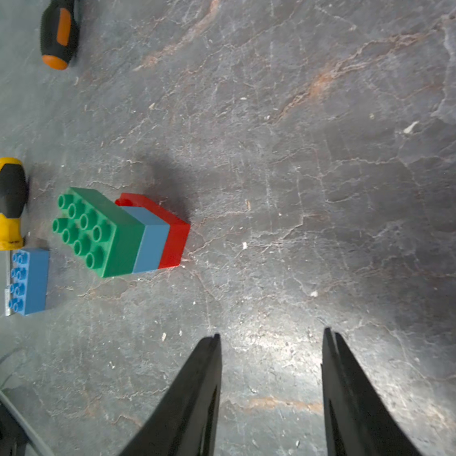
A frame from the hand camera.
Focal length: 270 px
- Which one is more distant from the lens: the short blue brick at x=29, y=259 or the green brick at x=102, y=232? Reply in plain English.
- In terms of distance to the camera, between the short blue brick at x=29, y=259 and the green brick at x=102, y=232 the larger belongs to the short blue brick.
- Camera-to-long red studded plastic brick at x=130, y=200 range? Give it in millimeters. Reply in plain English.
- From where the picture was taken, the long red studded plastic brick at x=130, y=200 is about 204 millimeters away.
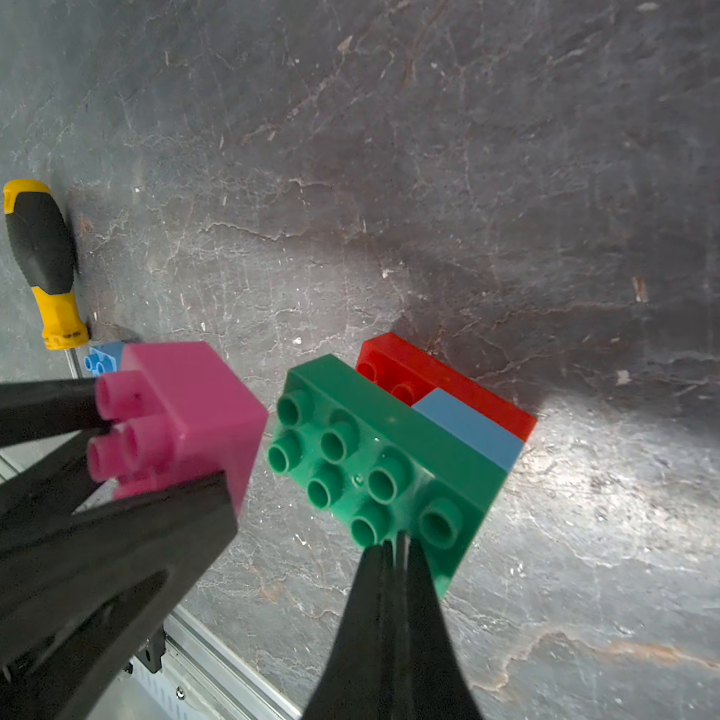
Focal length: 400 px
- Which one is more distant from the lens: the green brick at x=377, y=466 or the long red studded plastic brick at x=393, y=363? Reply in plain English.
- In terms of distance to the camera, between the green brick at x=377, y=466 and the long red studded plastic brick at x=393, y=363 the larger belongs to the long red studded plastic brick.
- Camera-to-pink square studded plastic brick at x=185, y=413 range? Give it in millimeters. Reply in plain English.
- From where the picture was taken, the pink square studded plastic brick at x=185, y=413 is about 83 millimeters away.
